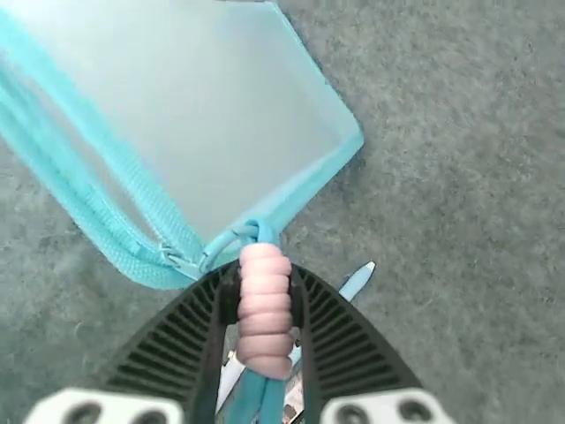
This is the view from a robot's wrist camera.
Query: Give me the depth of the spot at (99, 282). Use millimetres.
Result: 284 millimetres.
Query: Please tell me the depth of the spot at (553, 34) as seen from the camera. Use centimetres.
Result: Approximately 31.9 centimetres.
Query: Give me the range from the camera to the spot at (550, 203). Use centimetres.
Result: About 31.1 centimetres.
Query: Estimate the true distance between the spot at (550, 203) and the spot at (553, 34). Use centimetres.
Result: approx 13.7 centimetres
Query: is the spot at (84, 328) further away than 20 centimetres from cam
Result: yep
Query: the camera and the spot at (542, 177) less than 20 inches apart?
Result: yep
